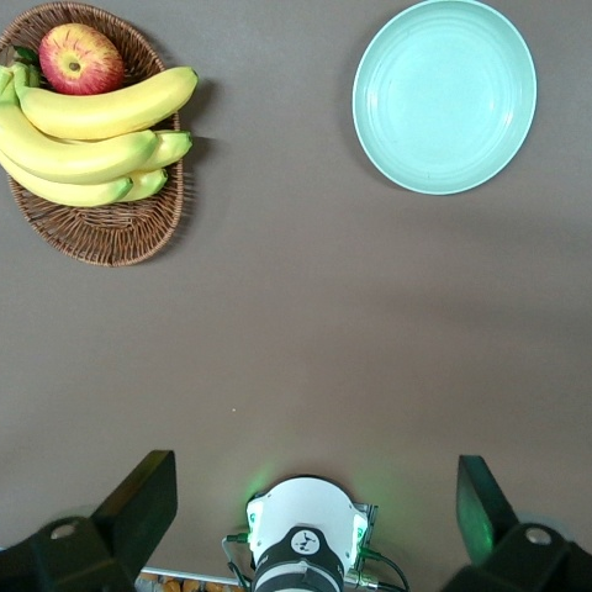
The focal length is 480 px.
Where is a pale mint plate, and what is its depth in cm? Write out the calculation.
Pixel: (444, 93)
Edge pixels: (353, 97), (535, 97)
Size in the image = 535 - 353 = 182 px
Physical size ≈ 19.8 cm
Distance from the camera = focal length × physical size / size in the image = 480 × 19.8 / 182 = 52.2 cm
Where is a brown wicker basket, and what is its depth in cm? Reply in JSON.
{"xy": [112, 234], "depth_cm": 58.7}
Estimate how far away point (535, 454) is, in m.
0.703
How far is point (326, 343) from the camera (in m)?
0.648
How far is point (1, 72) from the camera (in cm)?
47.8
